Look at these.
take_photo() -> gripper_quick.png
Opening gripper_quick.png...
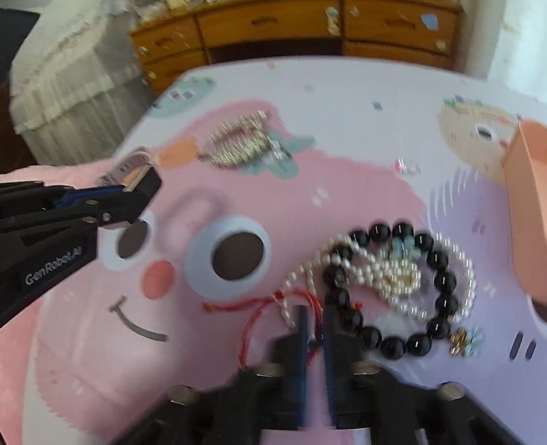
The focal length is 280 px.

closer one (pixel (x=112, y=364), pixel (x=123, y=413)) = pixel (x=123, y=413)
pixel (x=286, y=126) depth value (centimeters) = 28.7
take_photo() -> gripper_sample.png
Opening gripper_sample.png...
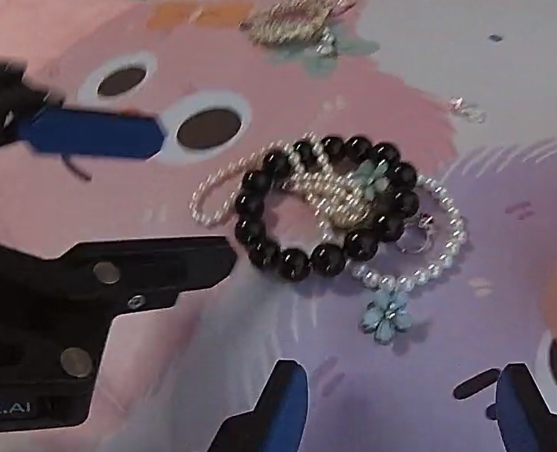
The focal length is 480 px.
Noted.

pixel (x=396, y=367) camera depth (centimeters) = 19.1
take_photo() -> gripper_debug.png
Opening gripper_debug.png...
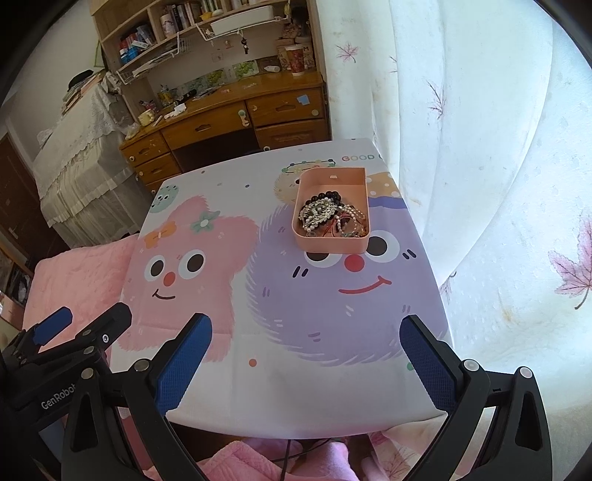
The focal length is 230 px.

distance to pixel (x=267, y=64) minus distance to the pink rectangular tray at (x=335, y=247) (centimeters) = 70.3
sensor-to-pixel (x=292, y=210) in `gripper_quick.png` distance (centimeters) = 22.1
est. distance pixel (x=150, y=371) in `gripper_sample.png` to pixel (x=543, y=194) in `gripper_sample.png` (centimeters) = 22.0
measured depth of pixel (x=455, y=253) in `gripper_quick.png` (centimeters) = 17.0
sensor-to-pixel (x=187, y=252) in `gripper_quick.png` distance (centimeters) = 21.9
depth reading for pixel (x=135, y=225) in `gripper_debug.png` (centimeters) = 132.5
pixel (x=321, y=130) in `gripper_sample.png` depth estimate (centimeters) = 28.7
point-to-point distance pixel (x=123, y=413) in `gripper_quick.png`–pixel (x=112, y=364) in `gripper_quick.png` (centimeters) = 4.1
